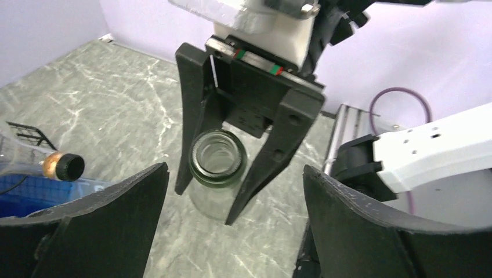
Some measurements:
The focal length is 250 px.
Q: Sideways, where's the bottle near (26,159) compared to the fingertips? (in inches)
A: Maybe 8.5 inches to the left.
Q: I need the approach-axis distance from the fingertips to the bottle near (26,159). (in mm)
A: 60 millimeters in the pointing direction.
